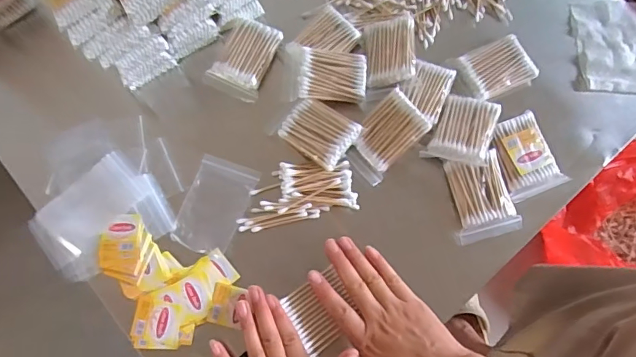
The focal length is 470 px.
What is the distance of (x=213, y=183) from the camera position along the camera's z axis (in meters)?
0.499

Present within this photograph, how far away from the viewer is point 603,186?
0.854 metres

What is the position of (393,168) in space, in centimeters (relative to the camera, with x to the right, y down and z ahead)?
(8.7, -1.2, 54.2)

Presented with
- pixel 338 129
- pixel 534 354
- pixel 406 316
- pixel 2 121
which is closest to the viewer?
pixel 406 316

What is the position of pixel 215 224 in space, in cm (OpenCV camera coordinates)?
(-10.5, 4.7, 48.7)

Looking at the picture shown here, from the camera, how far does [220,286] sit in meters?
0.471

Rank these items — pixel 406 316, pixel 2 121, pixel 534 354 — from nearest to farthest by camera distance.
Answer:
pixel 406 316 → pixel 2 121 → pixel 534 354

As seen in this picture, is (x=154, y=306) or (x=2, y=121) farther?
(x=2, y=121)

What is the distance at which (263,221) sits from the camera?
1.598ft

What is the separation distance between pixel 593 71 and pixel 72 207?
57.8 cm

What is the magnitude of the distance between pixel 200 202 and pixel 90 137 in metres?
0.142

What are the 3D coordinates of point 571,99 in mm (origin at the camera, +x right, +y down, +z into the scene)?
(286, -89, 533)

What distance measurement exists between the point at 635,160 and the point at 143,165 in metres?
0.862

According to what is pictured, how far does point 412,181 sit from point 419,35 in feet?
0.557

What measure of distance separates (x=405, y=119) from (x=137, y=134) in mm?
290

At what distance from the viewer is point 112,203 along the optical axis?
1.600 ft

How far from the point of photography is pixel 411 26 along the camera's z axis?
0.519 metres

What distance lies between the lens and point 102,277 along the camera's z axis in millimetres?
481

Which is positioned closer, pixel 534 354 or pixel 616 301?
pixel 616 301

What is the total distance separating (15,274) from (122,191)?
24.52 inches

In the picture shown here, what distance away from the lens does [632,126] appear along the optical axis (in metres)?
0.523

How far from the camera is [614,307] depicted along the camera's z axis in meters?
0.471
